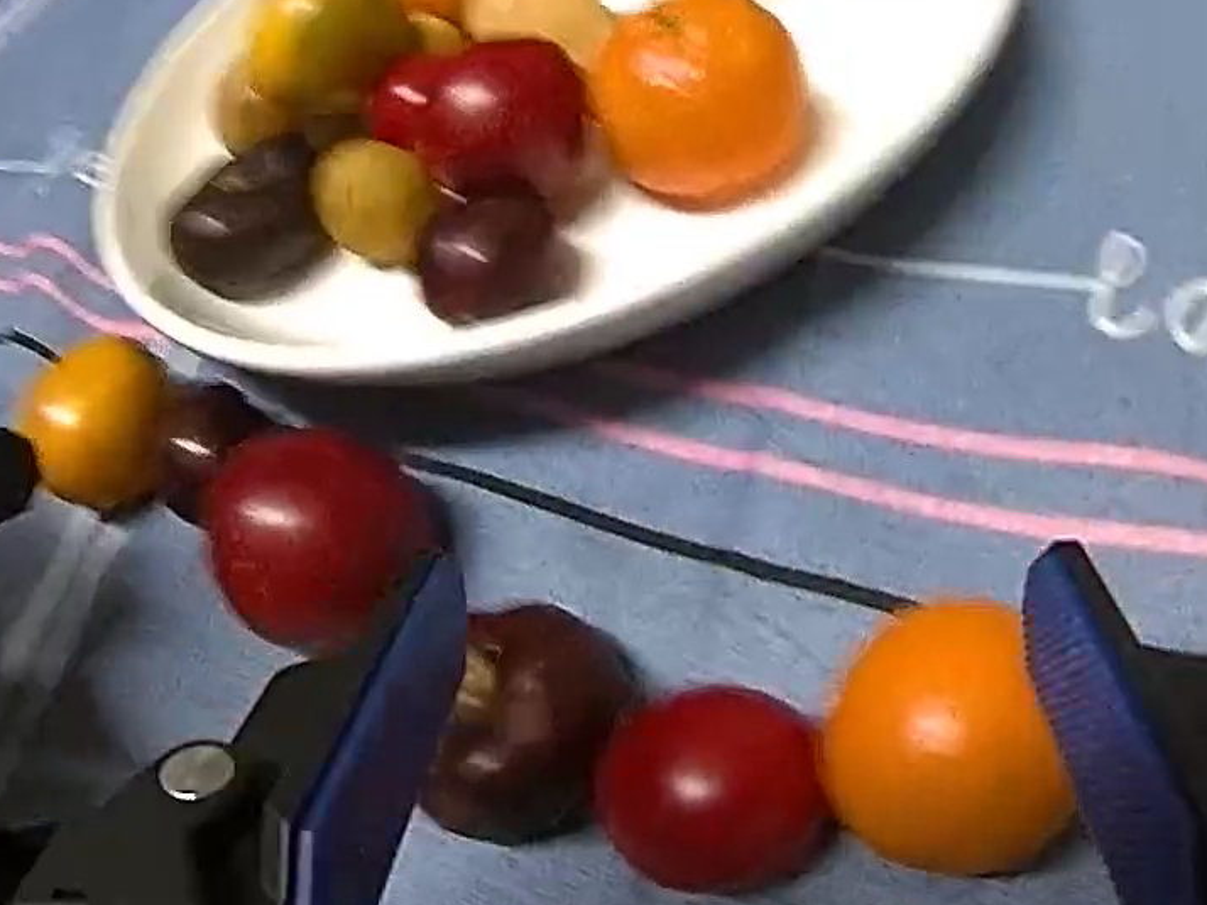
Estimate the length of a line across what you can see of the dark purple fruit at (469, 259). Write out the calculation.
Physical size ≈ 2.9 cm
Edge pixels: (418, 274), (555, 236)
Size in the image = sqrt((555 - 418)^2 + (274 - 236)^2) = 142 px
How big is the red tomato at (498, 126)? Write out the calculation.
Physical size ≈ 3.1 cm
Edge pixels: (498, 41), (498, 185)
Size in the image = 185 - 41 = 144 px
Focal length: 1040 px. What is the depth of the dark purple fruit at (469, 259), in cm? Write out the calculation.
Distance from the camera = focal length * physical size / size in the image = 1040 * 2.9 / 142 = 21.2 cm
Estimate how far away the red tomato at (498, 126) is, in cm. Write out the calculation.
Distance from the camera = focal length * physical size / size in the image = 1040 * 3.1 / 144 = 22.4 cm
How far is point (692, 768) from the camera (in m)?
0.13
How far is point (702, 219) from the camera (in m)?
0.22
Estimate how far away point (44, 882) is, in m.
0.06
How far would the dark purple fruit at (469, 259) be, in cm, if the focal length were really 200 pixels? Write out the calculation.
Distance from the camera = focal length * physical size / size in the image = 200 * 2.9 / 142 = 4.1 cm
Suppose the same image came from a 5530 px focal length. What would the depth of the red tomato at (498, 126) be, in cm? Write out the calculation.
Distance from the camera = focal length * physical size / size in the image = 5530 * 3.1 / 144 = 119.0 cm
